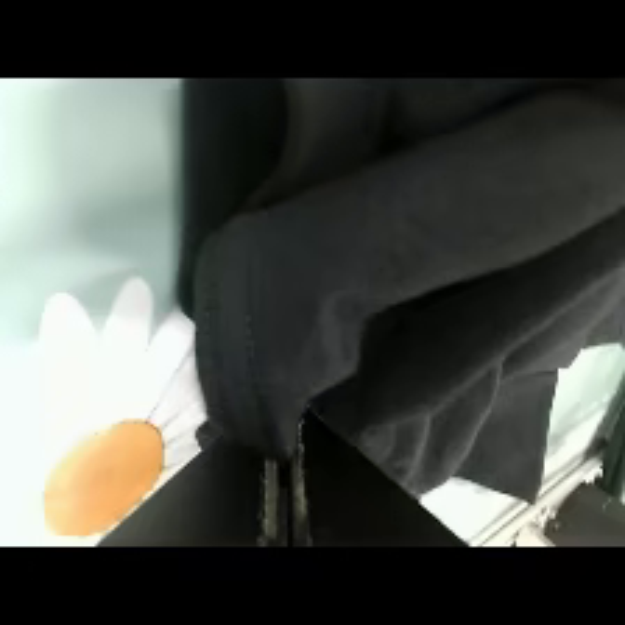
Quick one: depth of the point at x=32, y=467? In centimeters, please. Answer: 16.4
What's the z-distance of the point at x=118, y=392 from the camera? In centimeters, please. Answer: 17.5
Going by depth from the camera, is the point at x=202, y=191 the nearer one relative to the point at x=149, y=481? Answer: Yes.
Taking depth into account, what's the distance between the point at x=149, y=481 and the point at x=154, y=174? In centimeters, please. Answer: 9.3
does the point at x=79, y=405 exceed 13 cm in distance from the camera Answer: Yes.
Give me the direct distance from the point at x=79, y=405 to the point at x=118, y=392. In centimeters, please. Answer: 1.1
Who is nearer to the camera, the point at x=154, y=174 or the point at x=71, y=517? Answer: point at x=154, y=174
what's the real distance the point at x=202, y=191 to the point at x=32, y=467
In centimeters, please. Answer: 8.0
